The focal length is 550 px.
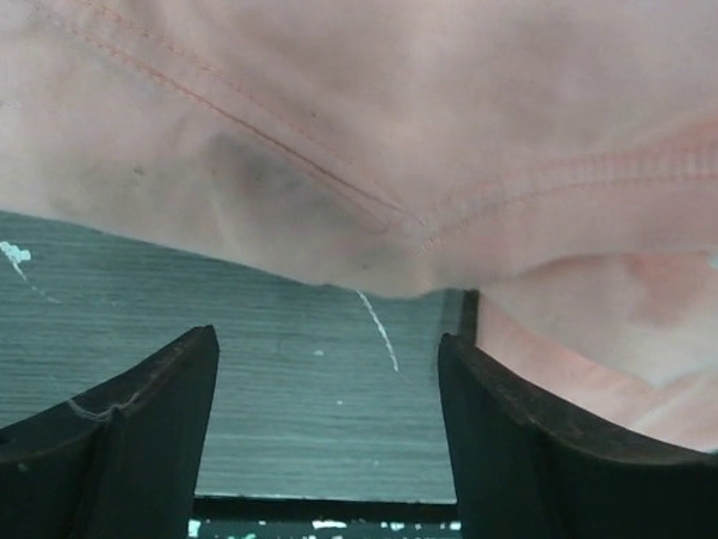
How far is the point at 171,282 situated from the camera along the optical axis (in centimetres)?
19.3

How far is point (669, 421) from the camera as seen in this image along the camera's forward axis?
0.629 feet

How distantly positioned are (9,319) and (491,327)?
0.171m

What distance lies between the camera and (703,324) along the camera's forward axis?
0.153 meters

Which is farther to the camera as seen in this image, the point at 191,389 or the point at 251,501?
the point at 251,501

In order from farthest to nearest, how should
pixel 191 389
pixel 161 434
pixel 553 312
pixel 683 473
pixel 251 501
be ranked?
pixel 251 501
pixel 553 312
pixel 191 389
pixel 161 434
pixel 683 473

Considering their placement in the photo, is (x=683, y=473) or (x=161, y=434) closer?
(x=683, y=473)

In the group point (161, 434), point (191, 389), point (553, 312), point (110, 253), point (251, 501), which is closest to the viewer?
point (161, 434)

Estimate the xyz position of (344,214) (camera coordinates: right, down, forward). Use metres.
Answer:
(-0.004, -0.014, 0.141)

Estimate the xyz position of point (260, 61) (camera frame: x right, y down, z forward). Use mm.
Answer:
(-23, -47, 125)

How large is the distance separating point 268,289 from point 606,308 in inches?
4.34

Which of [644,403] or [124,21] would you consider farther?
[644,403]

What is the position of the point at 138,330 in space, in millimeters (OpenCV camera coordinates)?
(-81, 22, 198)

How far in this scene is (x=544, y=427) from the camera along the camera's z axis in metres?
0.085

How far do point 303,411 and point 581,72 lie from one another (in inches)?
5.96

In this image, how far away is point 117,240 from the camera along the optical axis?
7.36 inches

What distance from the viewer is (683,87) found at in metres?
0.128

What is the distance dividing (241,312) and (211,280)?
0.64 inches

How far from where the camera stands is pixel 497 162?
0.456ft

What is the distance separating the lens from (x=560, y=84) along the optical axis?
12.9 centimetres

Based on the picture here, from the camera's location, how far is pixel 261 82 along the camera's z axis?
0.127 m

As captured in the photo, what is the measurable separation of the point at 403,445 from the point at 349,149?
13.5 cm

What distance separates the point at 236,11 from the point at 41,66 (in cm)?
4.6
